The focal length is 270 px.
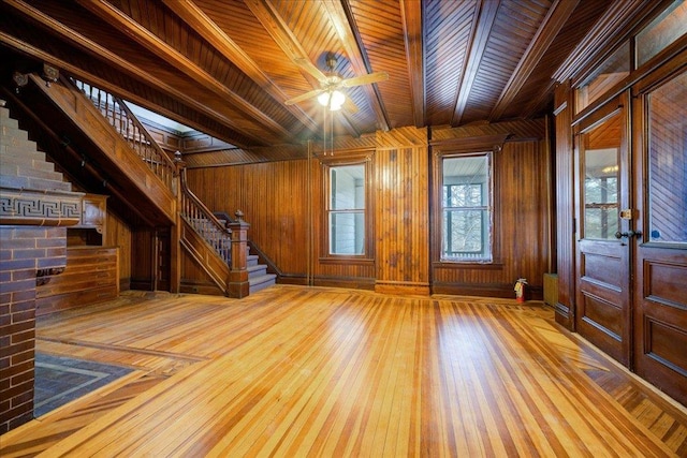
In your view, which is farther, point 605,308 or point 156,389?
point 605,308

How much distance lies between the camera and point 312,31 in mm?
2516

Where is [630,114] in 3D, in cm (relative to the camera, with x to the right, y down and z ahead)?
(231, -92, 219)

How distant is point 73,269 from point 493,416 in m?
5.45

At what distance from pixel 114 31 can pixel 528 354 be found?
193 inches

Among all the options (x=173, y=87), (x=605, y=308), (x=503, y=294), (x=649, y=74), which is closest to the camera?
(x=649, y=74)

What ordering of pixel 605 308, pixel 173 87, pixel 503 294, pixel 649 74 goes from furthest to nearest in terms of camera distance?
pixel 503 294, pixel 173 87, pixel 605 308, pixel 649 74

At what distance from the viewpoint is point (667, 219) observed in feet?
6.48

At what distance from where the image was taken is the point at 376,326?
10.5 ft

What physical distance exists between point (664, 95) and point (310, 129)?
424 cm

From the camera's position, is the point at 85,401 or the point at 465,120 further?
the point at 465,120

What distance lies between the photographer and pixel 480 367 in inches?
87.5

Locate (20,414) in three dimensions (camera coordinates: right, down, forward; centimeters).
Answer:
(-184, 106, 156)

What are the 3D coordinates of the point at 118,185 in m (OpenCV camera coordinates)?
(-3.62, -0.71, 4.38)

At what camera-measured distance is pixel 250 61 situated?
2.97 meters

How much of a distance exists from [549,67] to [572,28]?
0.66 m

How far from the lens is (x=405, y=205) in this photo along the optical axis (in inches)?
192

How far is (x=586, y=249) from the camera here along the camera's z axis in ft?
9.21

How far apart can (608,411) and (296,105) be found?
441cm

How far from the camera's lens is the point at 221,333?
117 inches

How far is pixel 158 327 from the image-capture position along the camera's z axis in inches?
123

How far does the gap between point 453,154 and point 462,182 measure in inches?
84.9

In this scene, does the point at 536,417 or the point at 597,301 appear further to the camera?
the point at 597,301
